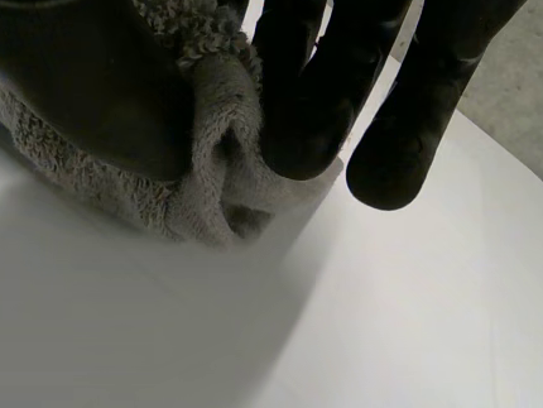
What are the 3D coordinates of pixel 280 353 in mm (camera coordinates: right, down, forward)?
(3, 46, 155)

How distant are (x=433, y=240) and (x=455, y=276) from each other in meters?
0.023

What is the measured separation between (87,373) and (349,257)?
13.1 cm

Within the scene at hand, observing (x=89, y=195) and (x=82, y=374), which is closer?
(x=82, y=374)

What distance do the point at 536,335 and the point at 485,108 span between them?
15.58 inches

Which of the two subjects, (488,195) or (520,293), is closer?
(520,293)

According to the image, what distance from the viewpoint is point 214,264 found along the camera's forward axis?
16.1 centimetres

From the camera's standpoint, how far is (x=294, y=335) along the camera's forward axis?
0.164 metres

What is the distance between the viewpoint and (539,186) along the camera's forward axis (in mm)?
589

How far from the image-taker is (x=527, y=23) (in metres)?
0.572

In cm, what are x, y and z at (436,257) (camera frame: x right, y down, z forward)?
(8.7, 2.8, 27.2)

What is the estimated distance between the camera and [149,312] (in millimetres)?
134

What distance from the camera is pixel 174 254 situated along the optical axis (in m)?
0.153

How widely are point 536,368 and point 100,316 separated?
0.233 meters

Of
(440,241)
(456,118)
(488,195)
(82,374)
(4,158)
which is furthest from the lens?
(456,118)

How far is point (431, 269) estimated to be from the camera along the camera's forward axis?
258mm

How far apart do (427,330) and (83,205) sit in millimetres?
153

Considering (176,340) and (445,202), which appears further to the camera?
(445,202)

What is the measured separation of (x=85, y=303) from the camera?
0.123m

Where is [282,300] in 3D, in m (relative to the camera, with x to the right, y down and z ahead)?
(0.003, 0.033, 0.172)

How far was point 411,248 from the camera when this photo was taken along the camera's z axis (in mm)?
259

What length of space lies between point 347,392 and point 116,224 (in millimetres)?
91

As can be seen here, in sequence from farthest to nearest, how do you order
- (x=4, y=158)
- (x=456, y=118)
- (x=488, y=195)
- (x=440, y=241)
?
(x=456, y=118), (x=488, y=195), (x=440, y=241), (x=4, y=158)
